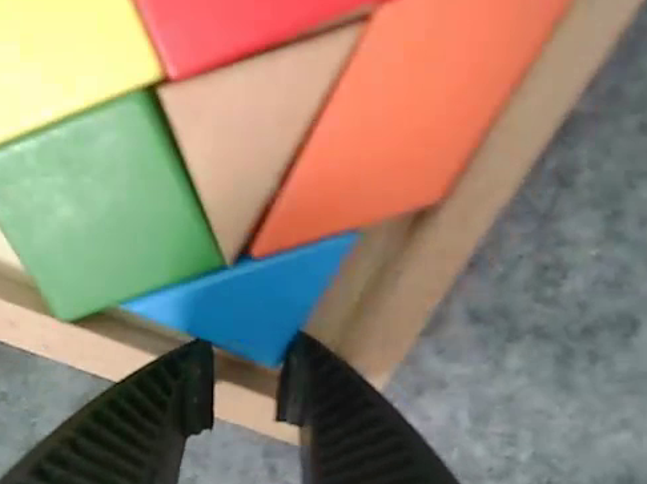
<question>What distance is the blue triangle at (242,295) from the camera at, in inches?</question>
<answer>4.7</answer>
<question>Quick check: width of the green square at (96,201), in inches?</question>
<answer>1.5</answer>
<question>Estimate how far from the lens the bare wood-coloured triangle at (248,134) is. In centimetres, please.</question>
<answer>10.5</answer>
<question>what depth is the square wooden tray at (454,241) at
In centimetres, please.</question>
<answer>11.3</answer>
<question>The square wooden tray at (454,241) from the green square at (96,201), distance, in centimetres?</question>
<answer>6.7</answer>
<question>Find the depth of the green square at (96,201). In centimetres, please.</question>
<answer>11.1</answer>
